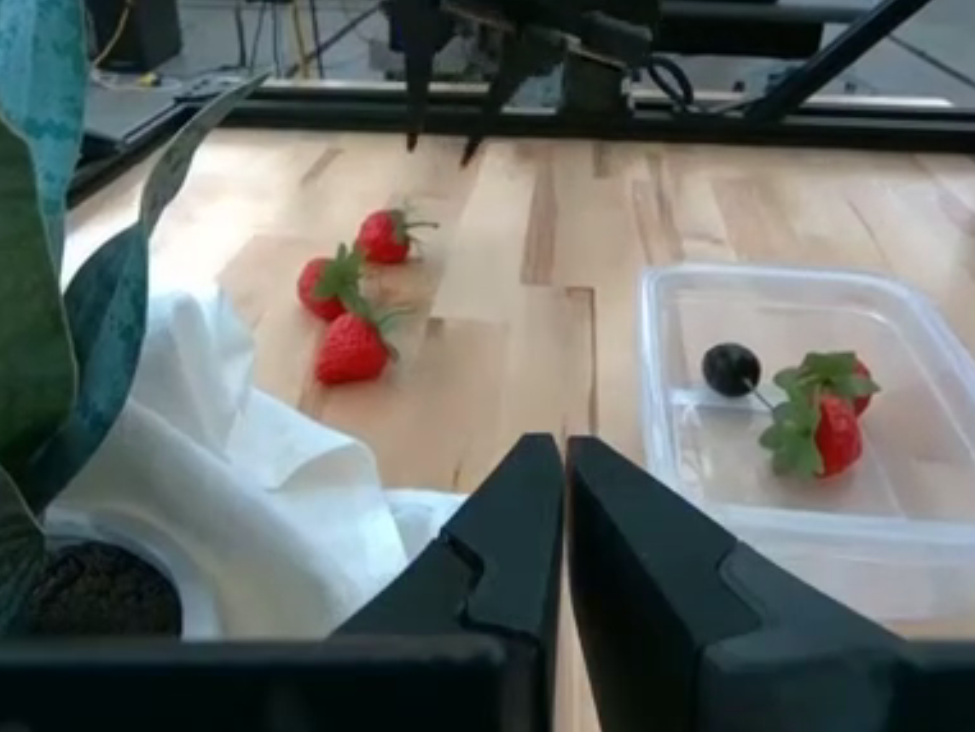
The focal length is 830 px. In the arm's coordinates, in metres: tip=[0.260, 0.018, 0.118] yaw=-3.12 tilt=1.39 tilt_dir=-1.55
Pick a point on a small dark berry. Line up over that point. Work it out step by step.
Small dark berry: pixel (733, 372)
Spot straight below the gripper: below the image
Error right in the image ≈ 0.104 m
Error up in the image ≈ 0.238 m
Image right, in the arm's axes = (cos(yaw), sin(yaw)) = (cos(-3.12), sin(-3.12)) = (-1.000, -0.022)
Image up, in the arm's axes = (-sin(yaw), cos(yaw)) = (0.022, -1.000)
Move = error right × image right + error up × image up = 0.104 × (-1.000, -0.022) + 0.238 × (0.022, -1.000) = (-0.099, -0.240) m
New position = tip + move = (0.260, 0.018) + (-0.099, -0.240) = (0.161, -0.222) m
Distance to move = √((-0.099)² + (-0.240)²) = 0.260 m
Lined up before moving (within 0.02 m)? 0.260 ≥ 0.02, so no
